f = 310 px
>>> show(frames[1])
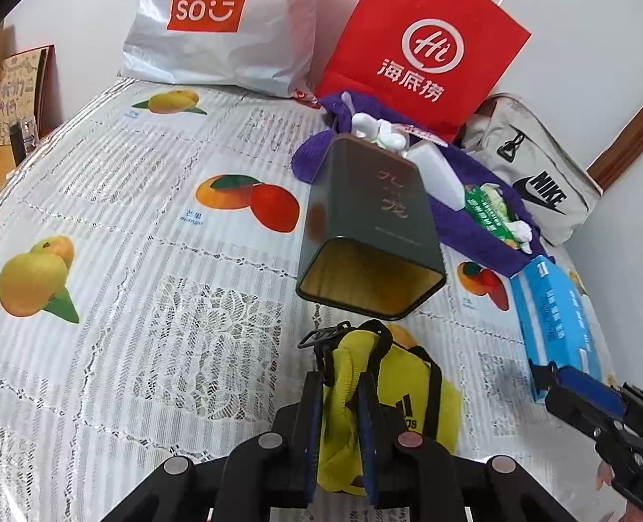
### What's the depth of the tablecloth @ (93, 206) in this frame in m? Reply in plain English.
The camera is separated from the tablecloth @ (93, 206) by 0.175 m.

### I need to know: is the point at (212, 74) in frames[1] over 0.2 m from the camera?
Yes.

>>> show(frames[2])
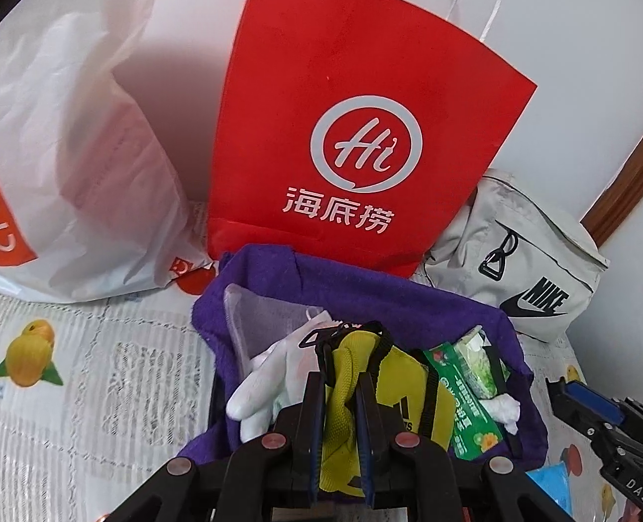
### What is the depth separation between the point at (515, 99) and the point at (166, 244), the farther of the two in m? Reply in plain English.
Compared with the point at (515, 99), the point at (166, 244) is farther from the lens by 0.060 m.

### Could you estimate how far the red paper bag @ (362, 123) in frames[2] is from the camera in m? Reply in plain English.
The red paper bag @ (362, 123) in frames[2] lies at roughly 0.205 m from the camera.

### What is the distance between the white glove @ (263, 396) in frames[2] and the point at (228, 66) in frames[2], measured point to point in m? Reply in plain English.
In the real scene, the white glove @ (263, 396) in frames[2] and the point at (228, 66) in frames[2] are separated by 0.219 m, point to point.

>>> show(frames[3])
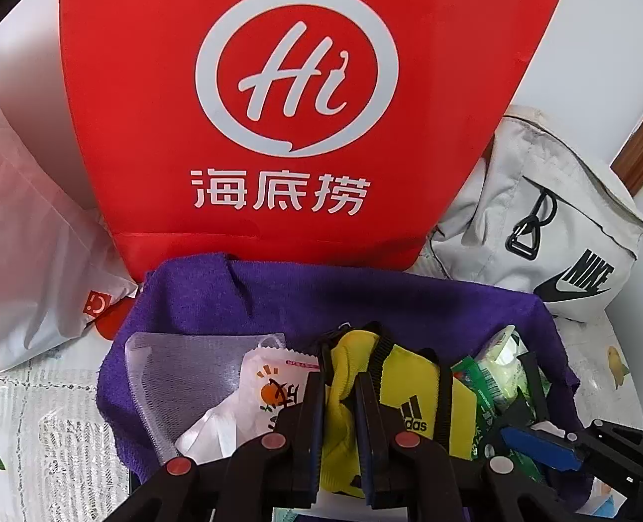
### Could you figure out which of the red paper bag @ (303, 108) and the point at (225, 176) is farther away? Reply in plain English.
In this photo, of the red paper bag @ (303, 108) and the point at (225, 176), the more distant one is the point at (225, 176).

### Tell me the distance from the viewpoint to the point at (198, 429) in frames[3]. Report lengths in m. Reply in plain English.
The photo places the point at (198, 429) in frames[3] at a depth of 0.125 m.

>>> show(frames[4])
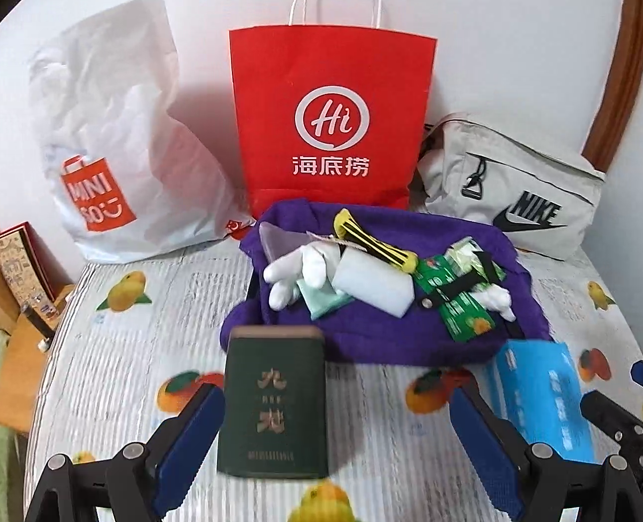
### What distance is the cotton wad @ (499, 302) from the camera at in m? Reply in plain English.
By my estimate, the cotton wad @ (499, 302) is 0.306 m from the camera.

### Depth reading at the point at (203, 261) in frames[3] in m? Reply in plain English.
The estimated depth of the point at (203, 261) in frames[3] from the camera is 0.183 m.

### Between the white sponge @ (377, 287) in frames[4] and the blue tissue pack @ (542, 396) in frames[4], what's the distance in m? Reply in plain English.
distance from the white sponge @ (377, 287) in frames[4] to the blue tissue pack @ (542, 396) in frames[4] is roughly 0.194 m

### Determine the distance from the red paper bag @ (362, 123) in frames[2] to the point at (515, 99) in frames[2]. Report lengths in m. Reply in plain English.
The distance separating the red paper bag @ (362, 123) in frames[2] and the point at (515, 99) in frames[2] is roughly 0.131 m.

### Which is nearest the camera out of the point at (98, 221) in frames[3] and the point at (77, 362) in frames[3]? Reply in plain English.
Of the point at (98, 221) in frames[3] and the point at (77, 362) in frames[3], the shallower in depth is the point at (77, 362) in frames[3].

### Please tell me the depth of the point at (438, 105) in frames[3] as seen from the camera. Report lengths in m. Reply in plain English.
Seen from the camera, the point at (438, 105) in frames[3] lies at a depth of 0.128 m.

